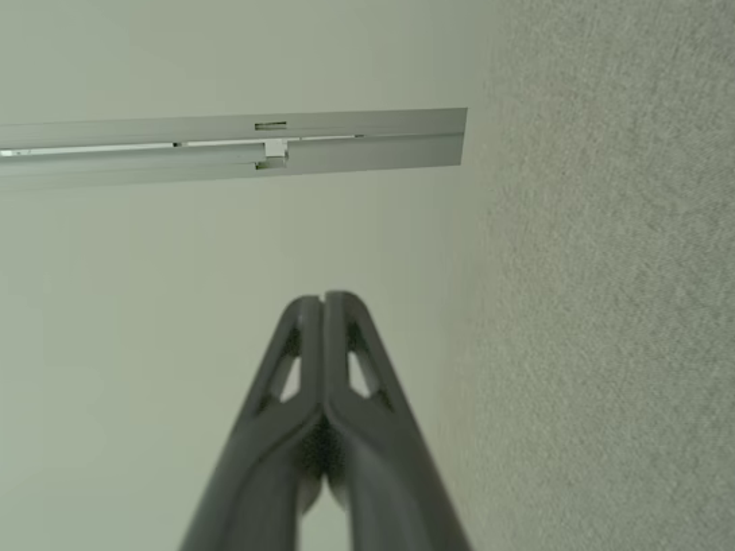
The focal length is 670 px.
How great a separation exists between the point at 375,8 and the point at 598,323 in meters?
0.515

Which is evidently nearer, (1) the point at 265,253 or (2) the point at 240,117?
(2) the point at 240,117

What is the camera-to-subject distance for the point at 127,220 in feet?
2.552

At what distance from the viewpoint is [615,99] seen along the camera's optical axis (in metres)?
0.234

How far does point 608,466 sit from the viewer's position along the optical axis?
253mm

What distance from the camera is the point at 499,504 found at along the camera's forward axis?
372 mm

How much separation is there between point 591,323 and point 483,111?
0.165 m

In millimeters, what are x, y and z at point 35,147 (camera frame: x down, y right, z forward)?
(-143, -369, 708)

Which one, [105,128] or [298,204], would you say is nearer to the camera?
[105,128]

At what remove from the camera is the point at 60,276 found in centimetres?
80.9

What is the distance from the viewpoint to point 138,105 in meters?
0.700

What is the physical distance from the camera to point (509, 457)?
1.152ft

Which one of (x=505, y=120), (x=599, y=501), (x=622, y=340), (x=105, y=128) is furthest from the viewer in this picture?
(x=105, y=128)

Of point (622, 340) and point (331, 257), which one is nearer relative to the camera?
point (622, 340)

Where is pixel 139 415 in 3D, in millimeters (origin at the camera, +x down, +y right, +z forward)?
(209, -337, 963)

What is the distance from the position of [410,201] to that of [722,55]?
634mm

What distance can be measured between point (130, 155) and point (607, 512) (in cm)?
63.3

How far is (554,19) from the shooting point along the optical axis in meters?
0.278

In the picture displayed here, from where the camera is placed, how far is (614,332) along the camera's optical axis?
0.796ft

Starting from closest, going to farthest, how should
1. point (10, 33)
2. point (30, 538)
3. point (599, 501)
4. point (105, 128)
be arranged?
point (599, 501) → point (10, 33) → point (105, 128) → point (30, 538)

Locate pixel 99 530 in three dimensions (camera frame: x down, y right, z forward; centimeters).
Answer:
(43.5, -45.5, 110.0)

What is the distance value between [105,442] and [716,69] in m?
0.990

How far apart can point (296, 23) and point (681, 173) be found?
0.547 m
